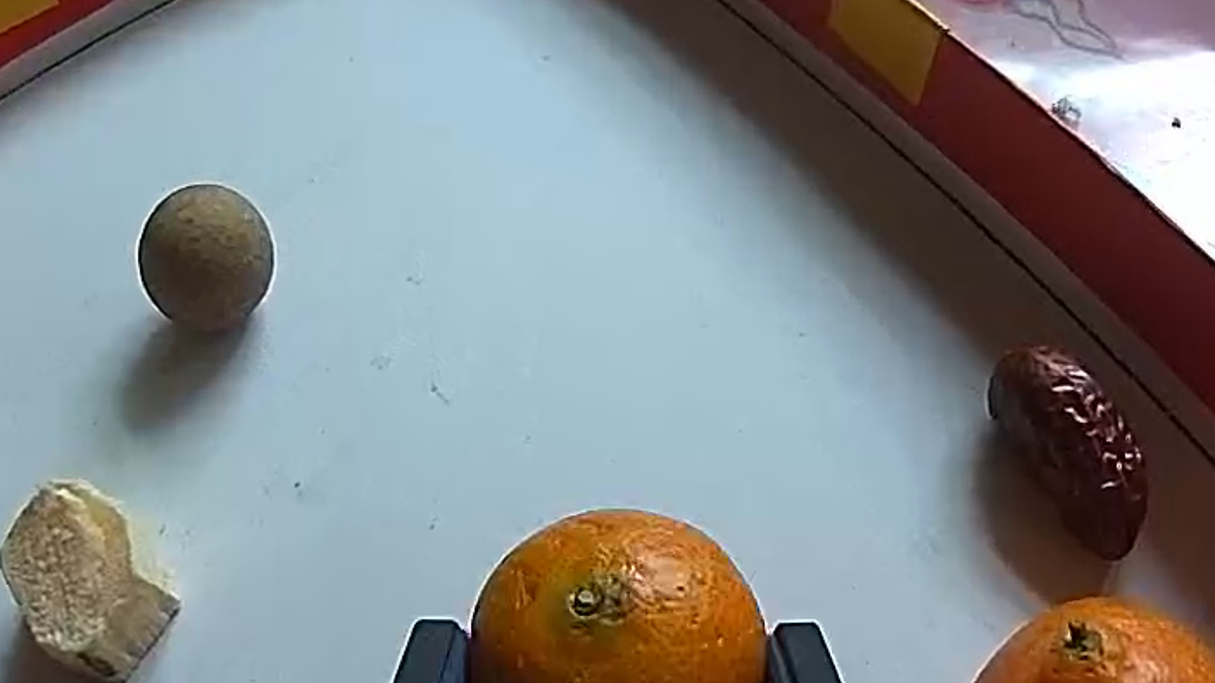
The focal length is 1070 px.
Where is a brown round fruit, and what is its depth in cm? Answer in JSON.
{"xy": [207, 256], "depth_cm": 15.6}
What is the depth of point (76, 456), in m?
0.160
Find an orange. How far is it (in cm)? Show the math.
Location: (618, 652)
Endpoints: (470, 657), (765, 657)
Size in pixels = 765 - 470 = 295 px
True size ≈ 3.2 cm
Depth = focal length · true size / size in pixels = 1070 · 3.2 / 295 = 11.6 cm
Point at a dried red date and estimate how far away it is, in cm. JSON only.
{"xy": [1070, 451], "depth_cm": 13.4}
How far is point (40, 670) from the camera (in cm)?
14.0
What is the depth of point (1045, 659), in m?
0.104
